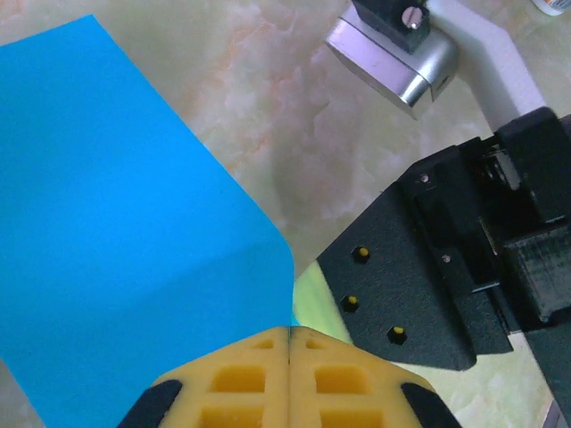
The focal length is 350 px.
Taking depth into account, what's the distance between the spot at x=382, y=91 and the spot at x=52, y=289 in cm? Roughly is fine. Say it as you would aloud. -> fourteen centimetres
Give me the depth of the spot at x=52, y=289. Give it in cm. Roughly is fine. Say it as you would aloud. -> thirteen centimetres
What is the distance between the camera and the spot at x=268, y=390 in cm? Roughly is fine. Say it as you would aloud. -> six centimetres
